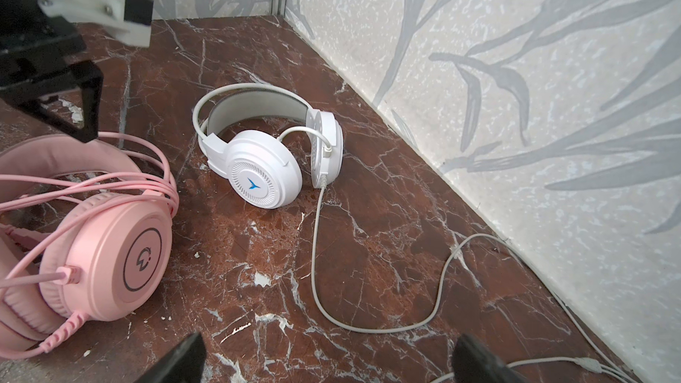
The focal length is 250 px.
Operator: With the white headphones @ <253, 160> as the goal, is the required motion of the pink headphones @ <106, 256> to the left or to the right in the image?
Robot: right
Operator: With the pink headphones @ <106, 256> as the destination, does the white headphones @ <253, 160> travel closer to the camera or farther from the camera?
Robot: closer
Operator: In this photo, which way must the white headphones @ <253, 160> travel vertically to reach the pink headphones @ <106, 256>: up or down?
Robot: down
